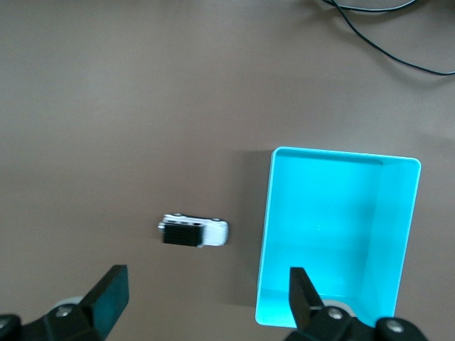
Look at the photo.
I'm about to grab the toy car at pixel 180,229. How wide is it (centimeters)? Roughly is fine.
About 6cm.
